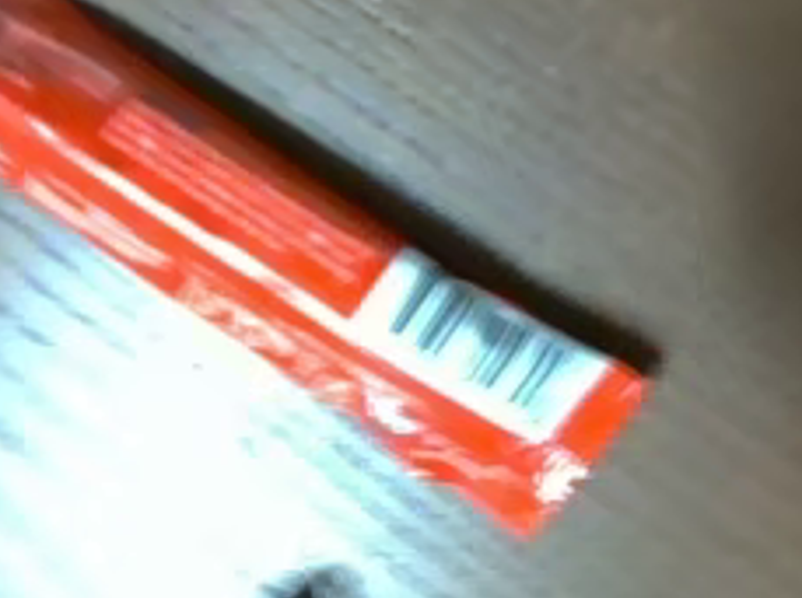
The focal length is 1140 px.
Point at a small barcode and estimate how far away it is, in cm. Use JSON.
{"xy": [481, 347], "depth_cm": 15.8}
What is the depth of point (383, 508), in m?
0.174
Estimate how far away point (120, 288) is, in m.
0.172
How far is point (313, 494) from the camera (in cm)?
17.5
